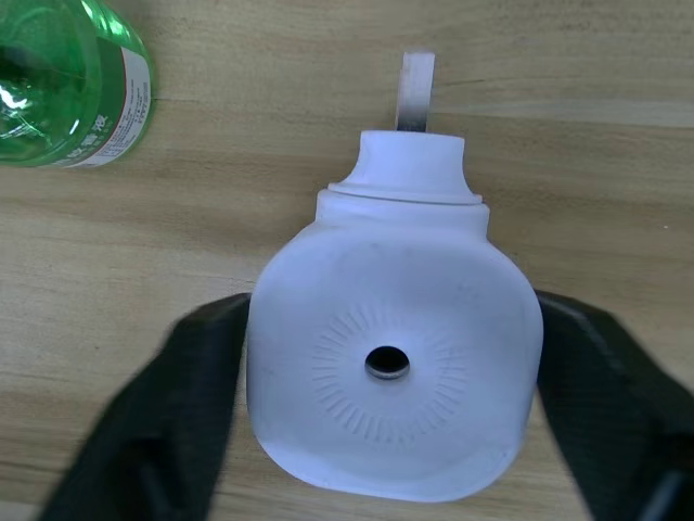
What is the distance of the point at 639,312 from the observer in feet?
0.384

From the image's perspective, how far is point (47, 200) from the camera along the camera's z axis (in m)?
0.124

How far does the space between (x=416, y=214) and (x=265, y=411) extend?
0.165 feet

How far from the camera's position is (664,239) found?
11.3 centimetres

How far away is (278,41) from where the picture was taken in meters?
0.111

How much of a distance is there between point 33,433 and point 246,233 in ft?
0.346

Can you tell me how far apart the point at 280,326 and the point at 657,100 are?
11.1 centimetres

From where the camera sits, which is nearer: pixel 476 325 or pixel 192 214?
pixel 476 325

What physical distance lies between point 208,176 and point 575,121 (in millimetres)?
100

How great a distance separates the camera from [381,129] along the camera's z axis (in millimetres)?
114

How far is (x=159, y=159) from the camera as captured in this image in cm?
11.9

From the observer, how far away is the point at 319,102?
0.371 feet

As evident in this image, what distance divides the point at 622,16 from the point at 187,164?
121mm

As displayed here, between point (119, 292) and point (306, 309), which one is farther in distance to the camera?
point (119, 292)

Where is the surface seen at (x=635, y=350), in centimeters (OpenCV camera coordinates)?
(4.8, 1.4, 6.9)

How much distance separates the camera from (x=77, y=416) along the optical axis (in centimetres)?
14.1

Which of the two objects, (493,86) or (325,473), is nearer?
(325,473)

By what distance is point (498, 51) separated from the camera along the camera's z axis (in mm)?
107

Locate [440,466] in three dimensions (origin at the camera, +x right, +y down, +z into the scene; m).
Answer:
(0.019, 0.040, 0.084)

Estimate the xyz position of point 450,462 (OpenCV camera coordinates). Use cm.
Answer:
(2.1, 4.0, 8.4)

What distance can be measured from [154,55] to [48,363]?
10.2cm
